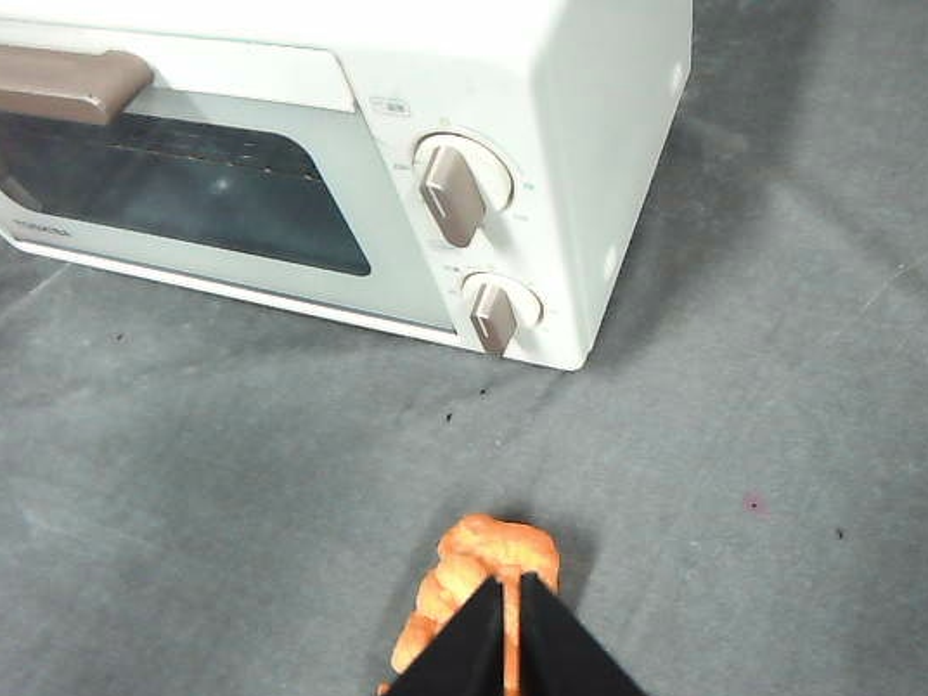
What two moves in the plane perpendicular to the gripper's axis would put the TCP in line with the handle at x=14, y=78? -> Left 17.6 centimeters, then up 8.3 centimeters
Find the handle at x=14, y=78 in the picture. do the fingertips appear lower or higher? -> Lower
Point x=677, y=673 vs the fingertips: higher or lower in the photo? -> Lower
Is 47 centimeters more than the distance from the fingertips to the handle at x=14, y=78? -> Yes
